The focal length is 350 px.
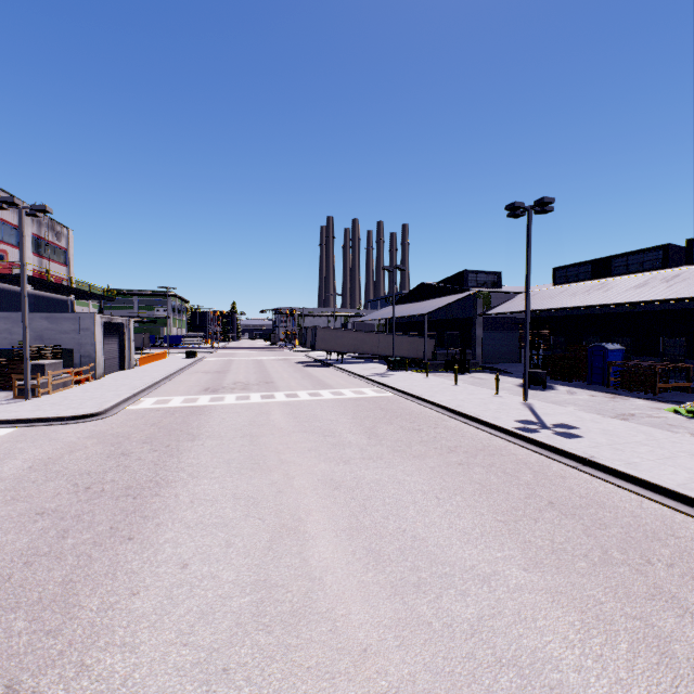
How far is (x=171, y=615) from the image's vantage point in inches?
182

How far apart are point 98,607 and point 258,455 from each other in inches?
233

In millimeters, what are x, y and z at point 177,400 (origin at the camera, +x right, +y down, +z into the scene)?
(-9407, 2975, 19234)

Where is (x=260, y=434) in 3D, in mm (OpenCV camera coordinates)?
(-3199, 3239, 12875)

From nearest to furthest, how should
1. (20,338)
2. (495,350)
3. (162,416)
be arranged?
(162,416) → (20,338) → (495,350)

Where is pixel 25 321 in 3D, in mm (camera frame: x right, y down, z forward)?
(-16360, -1297, 17656)

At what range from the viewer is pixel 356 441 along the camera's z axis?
12.0 metres

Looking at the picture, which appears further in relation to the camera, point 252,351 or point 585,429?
point 252,351

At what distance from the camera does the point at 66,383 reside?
21812mm

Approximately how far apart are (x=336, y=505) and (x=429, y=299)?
39.2 m

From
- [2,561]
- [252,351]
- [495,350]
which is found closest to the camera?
[2,561]

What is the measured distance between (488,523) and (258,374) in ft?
87.8

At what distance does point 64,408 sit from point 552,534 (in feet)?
63.6

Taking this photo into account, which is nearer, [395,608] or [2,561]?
[395,608]

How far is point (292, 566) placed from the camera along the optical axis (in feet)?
18.3

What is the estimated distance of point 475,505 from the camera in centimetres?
756

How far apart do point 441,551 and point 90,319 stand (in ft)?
93.6

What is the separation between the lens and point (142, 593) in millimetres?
4996

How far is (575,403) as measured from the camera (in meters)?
17.9

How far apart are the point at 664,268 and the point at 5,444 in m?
41.2

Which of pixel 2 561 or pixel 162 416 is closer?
pixel 2 561

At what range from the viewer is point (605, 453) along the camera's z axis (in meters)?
10.1

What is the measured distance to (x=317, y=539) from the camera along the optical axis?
249 inches
